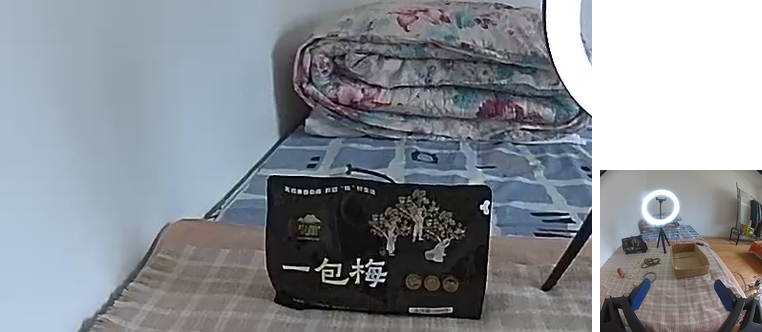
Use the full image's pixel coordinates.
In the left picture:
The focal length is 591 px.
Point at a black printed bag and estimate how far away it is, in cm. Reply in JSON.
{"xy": [381, 253], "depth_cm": 62.0}
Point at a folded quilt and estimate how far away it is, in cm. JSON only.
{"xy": [432, 72], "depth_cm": 133.8}
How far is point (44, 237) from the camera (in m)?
0.525
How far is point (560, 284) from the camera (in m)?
0.704
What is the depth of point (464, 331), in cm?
60.7
